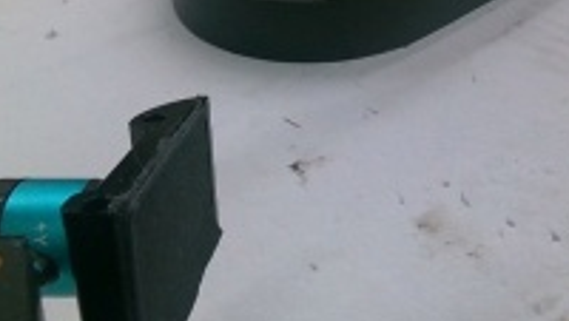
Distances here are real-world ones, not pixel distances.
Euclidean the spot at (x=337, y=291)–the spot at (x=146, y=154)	4 inches
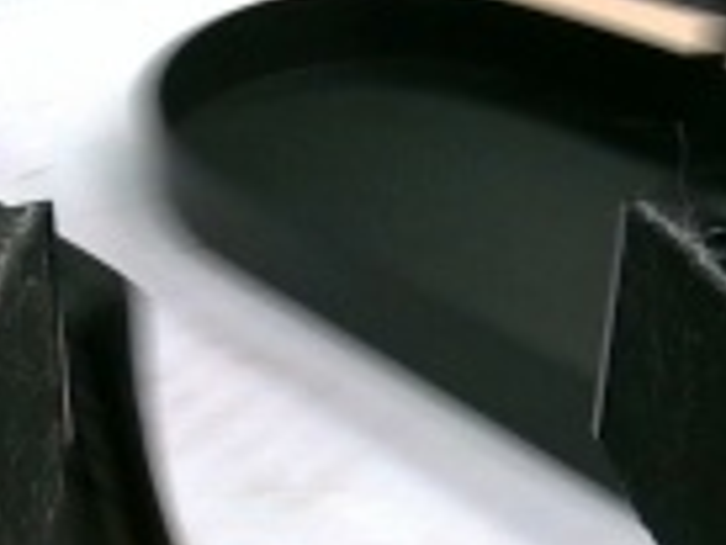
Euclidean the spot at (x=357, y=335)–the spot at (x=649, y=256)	8 inches
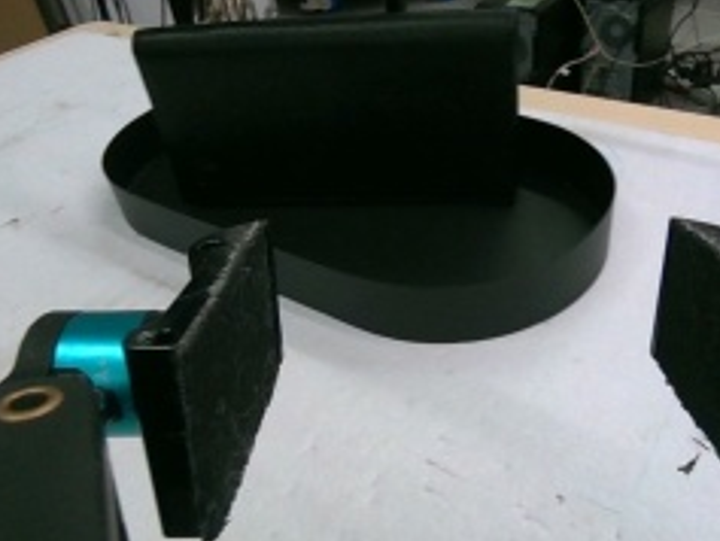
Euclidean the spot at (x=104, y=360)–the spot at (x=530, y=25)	63 inches
